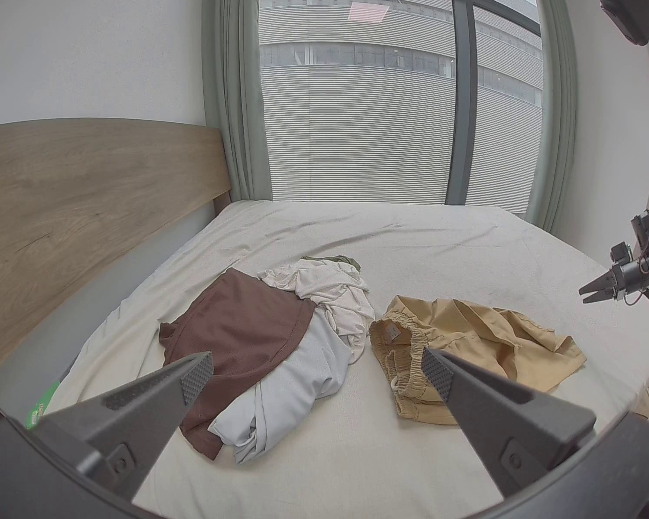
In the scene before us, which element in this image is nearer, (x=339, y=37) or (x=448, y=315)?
(x=448, y=315)

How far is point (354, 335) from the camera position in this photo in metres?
0.428

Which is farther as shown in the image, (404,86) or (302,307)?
(404,86)

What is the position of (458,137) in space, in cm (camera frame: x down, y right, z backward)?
(-84.9, 96.7, -133.3)

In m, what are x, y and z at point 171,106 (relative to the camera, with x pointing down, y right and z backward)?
(-0.673, -0.681, -0.733)

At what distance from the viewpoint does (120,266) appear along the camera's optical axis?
496 mm

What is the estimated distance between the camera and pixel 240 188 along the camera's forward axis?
4.333 ft

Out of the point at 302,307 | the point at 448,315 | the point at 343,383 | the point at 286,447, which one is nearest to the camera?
the point at 286,447

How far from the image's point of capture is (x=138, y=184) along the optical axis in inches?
21.38

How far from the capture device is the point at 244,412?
24.8cm

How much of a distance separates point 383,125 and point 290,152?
0.656 metres

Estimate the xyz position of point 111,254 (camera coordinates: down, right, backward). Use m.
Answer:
(-0.003, -0.564, -0.447)

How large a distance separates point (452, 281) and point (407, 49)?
1.548m

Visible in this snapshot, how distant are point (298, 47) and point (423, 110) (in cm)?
94.5

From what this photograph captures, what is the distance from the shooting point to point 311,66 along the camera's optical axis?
1.131 meters

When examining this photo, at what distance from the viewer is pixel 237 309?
1.386 ft

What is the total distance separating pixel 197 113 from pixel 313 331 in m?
1.298

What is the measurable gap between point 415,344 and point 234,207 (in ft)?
3.902

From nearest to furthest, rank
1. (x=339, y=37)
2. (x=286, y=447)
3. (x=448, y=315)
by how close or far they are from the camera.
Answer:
(x=286, y=447) → (x=448, y=315) → (x=339, y=37)

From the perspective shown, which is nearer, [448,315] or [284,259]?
[448,315]

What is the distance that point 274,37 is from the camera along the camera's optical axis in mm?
1014

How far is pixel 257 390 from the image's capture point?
284 mm

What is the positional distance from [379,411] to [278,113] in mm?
1551
